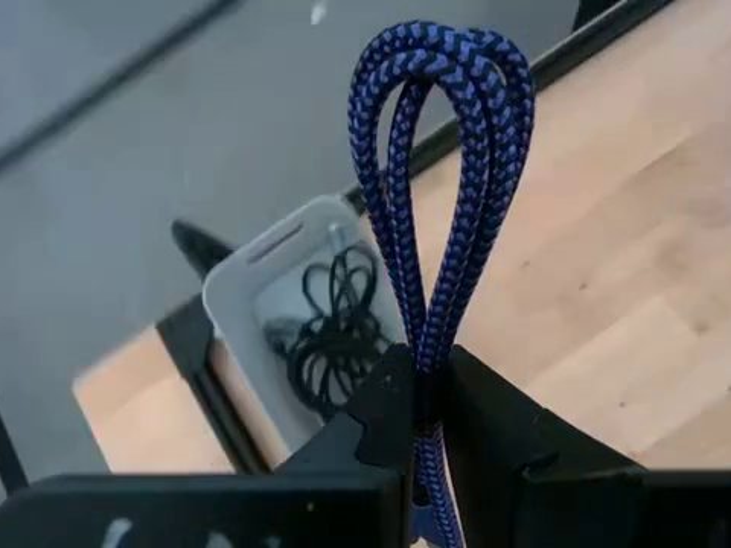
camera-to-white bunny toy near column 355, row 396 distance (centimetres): not in view
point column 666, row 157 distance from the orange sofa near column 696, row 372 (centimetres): not found
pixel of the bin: column 296, row 311
